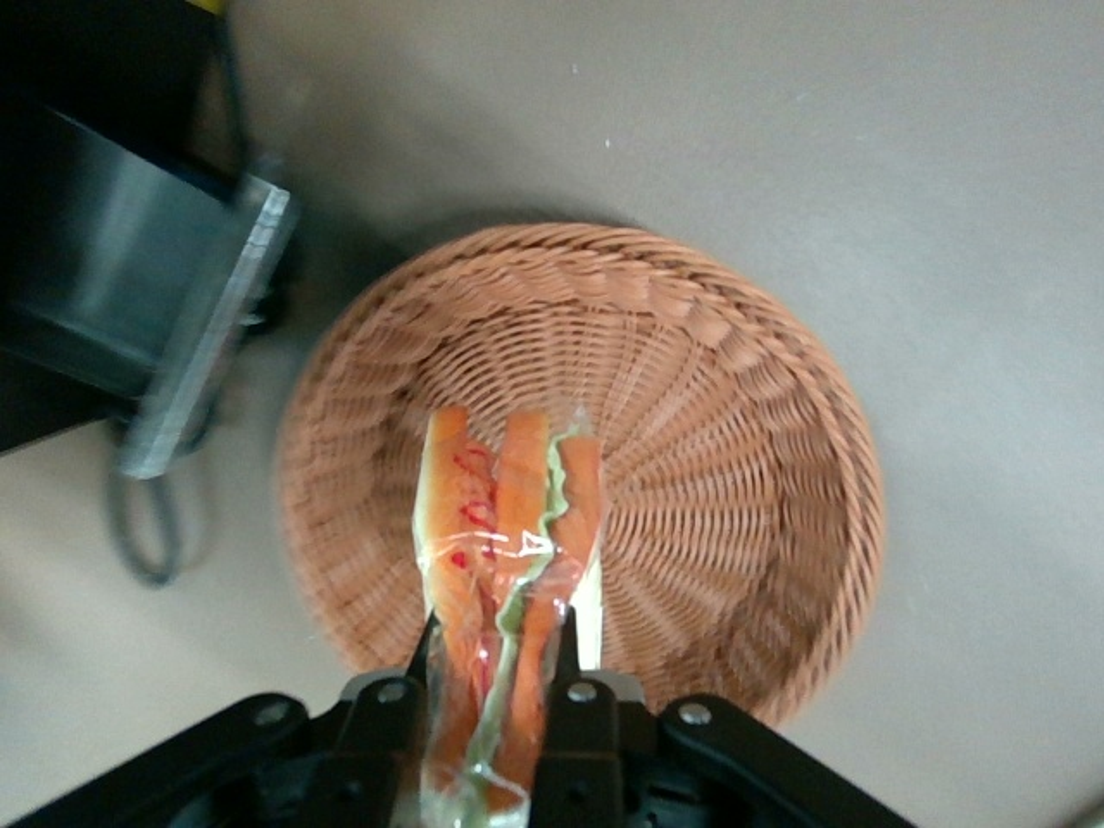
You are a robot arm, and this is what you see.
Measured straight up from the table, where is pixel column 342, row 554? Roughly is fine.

Approximately 0.04 m

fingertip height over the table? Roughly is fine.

Approximately 0.21 m

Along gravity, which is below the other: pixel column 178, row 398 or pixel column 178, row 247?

Pixel column 178, row 247

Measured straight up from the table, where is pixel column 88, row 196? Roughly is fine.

Approximately 0.08 m

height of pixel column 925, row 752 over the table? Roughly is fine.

Approximately 0.00 m

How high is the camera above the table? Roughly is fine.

Approximately 0.34 m

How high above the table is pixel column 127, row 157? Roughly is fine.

Approximately 0.08 m

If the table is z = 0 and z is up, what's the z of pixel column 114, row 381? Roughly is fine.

Approximately 0.07 m

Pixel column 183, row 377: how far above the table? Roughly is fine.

Approximately 0.09 m

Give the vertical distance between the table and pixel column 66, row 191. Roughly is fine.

Approximately 0.08 m

